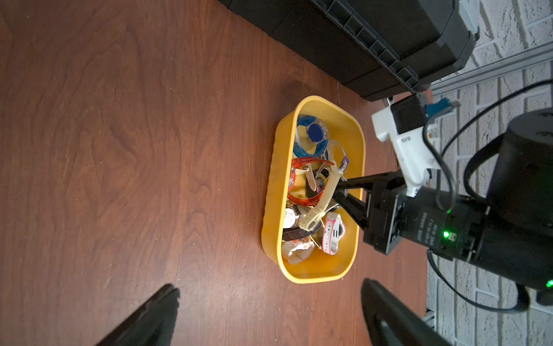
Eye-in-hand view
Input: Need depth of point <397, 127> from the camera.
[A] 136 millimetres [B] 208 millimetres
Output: B
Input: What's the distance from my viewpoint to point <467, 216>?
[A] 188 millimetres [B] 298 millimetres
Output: A
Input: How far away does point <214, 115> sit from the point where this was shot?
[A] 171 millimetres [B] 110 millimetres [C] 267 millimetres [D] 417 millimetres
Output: C
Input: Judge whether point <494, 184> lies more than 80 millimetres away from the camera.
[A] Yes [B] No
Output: A
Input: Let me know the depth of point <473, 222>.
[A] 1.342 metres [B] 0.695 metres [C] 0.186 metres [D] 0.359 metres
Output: C
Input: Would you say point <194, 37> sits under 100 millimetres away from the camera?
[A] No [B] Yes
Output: A
